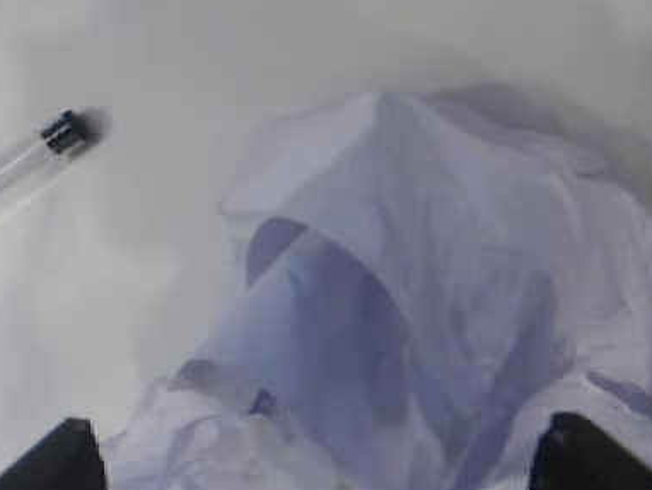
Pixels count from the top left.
> Approach-axis distance from fingertips to the paper at (437, 402), please. Use a full sentence.
The forward offset of the paper at (437, 402) from the gripper's fingertips along the tool axis is 1.0 cm.
> Side of the paper at (437, 402) with respect to the end effector: left or right? Use a full sentence.
The side of the gripper that the paper at (437, 402) is on is the right.
